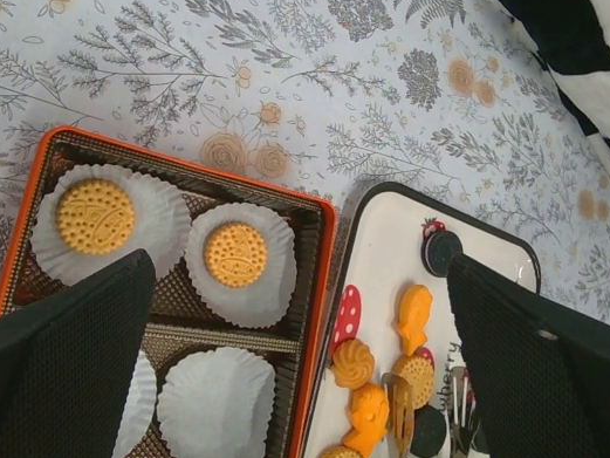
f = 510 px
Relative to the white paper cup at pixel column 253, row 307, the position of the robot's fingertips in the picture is higher.
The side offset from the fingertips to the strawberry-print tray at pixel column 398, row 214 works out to 0.087 meters right.
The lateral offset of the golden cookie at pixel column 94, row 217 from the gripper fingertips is 0.136 meters left.
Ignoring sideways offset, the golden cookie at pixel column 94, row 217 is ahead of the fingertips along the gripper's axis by 0.115 meters.
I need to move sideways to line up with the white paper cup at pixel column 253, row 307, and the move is 0.040 meters left.
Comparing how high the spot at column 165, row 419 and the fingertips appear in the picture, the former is lower.
